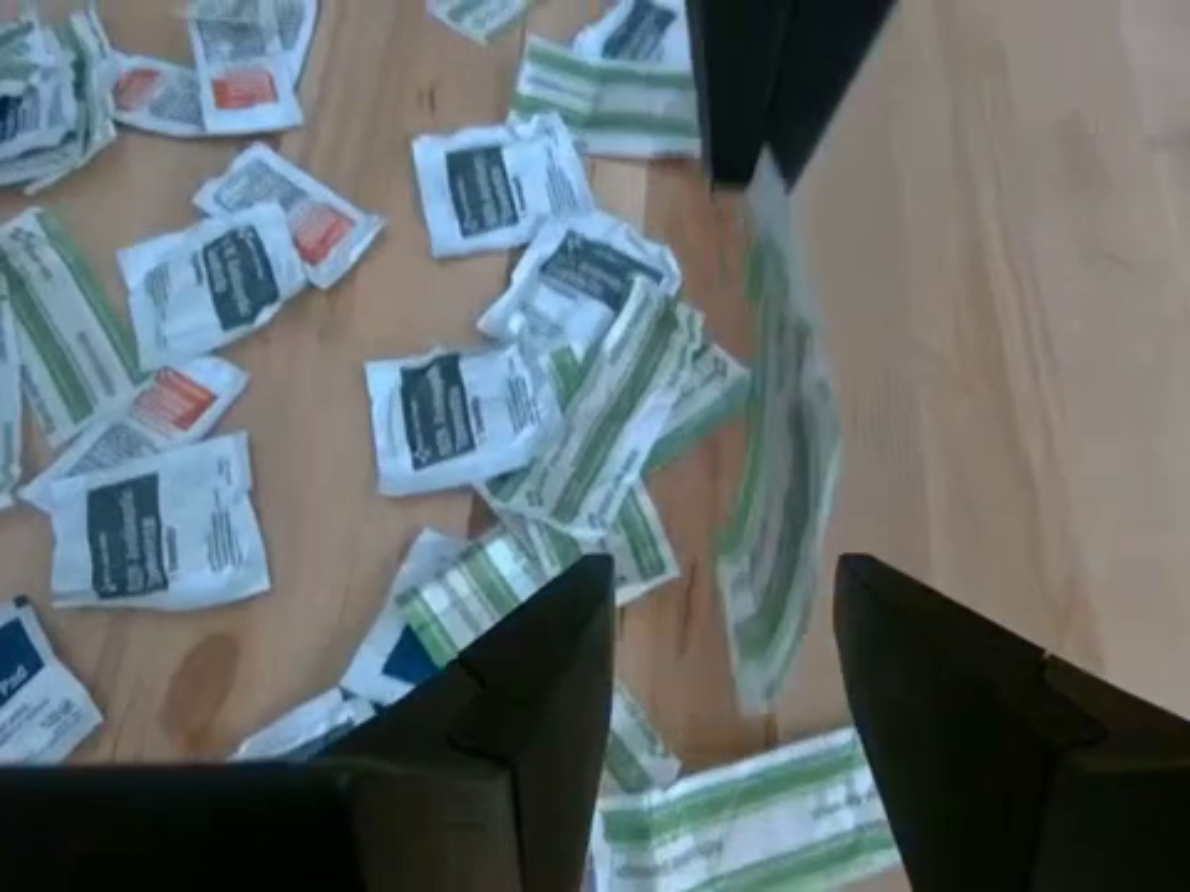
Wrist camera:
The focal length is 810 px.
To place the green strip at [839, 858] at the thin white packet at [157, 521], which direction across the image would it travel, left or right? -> Left.
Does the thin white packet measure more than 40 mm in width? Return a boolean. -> True
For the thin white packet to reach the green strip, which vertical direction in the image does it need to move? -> Down.
